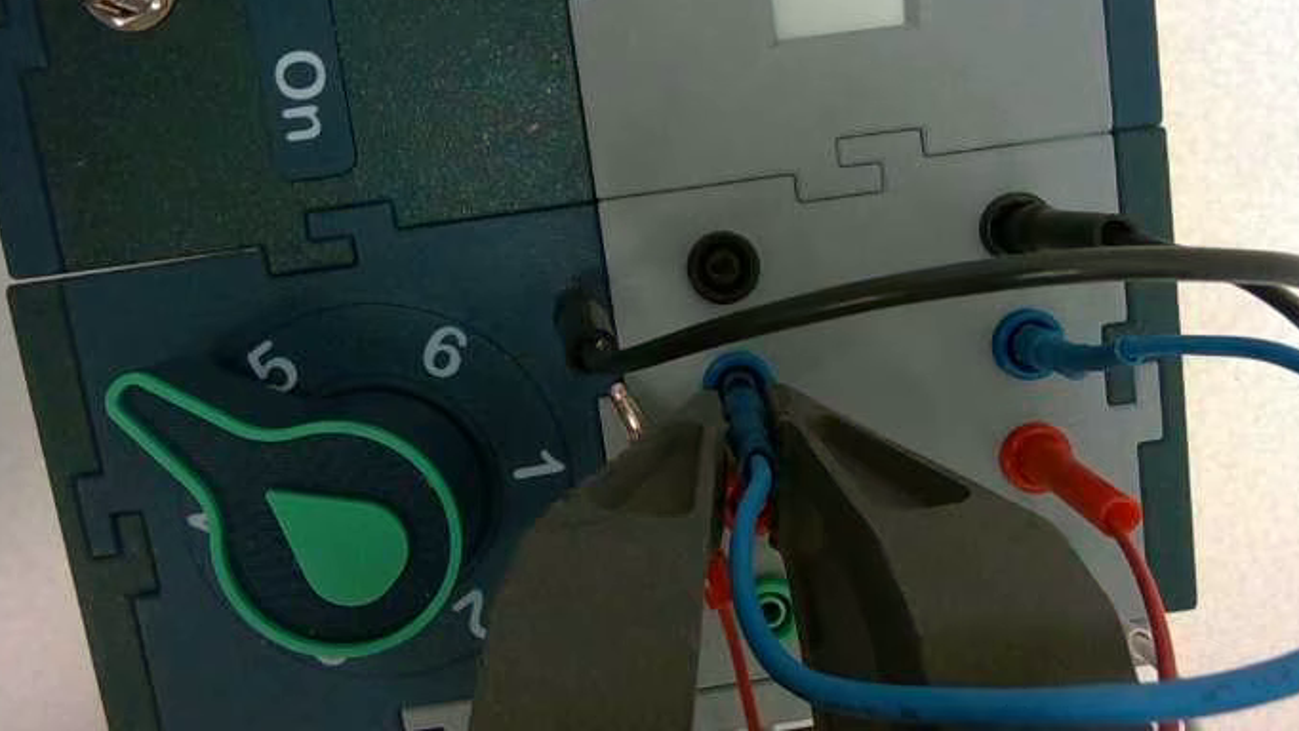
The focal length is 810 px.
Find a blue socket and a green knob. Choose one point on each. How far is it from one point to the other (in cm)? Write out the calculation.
Blue socket: pixel (1033, 345), depth ≈ 14.9 cm
Green knob: pixel (303, 533), depth ≈ 13.2 cm
Offset in the image plane ≈ 13.0 cm
Depth offset = 14.9 - 13.2 = 1.7 cm
Total distance = √(offset in the image plane² + depth offset²) = √(13.0² + 1.7²) = 13.1 cm
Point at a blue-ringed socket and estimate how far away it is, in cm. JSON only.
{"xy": [738, 374], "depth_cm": 15.2}
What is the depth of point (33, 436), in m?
0.239
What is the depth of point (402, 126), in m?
0.147
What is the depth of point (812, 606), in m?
0.110
